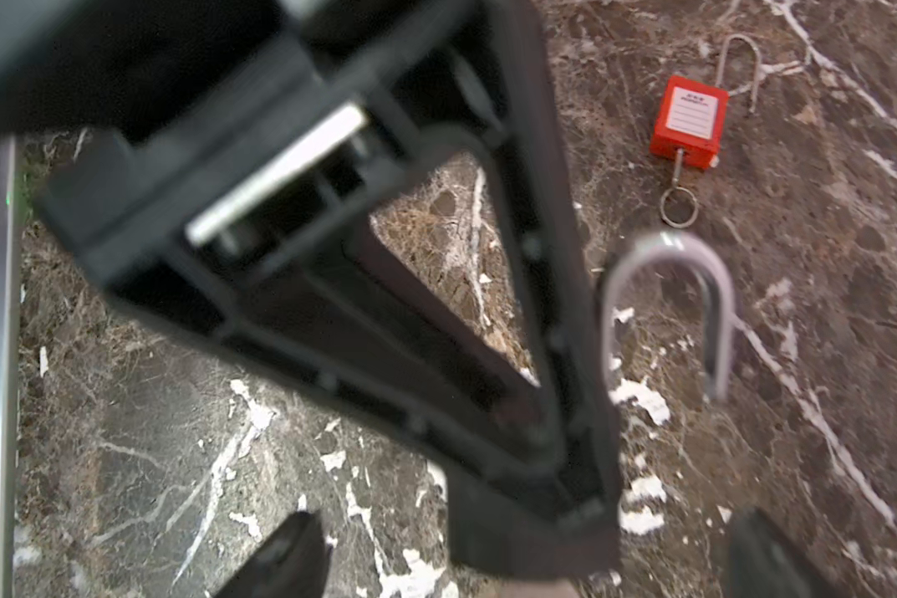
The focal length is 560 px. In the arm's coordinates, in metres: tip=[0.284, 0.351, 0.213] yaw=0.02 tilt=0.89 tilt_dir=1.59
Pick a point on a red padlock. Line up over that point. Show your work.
Red padlock: at (687, 125)
Going straight down, the gripper lands at: (517, 542)
Gap right in the picture ~ 0.105 m
Gap up in the picture ~ 0.198 m
Picture right, in the arm's axes = (cos(yaw), sin(yaw)) = (cos(0.02), sin(0.02)) = (1.000, 0.020)
Picture up, in the arm's axes = (-sin(yaw), cos(yaw)) = (-0.020, 1.000)
Move = gap right * picture right + gap up * picture up = 0.105 * (1.000, 0.020) + 0.198 * (-0.020, 1.000) = (0.101, 0.200) m
Goal = tip + move = (0.284, 0.351) + (0.101, 0.200) = (0.385, 0.551) m
Distance to move = sqrt(0.101**2 + 0.200**2) = 0.224 m
Lined up before moving (within 0.02 m)? 0.224 >= 0.02, so no
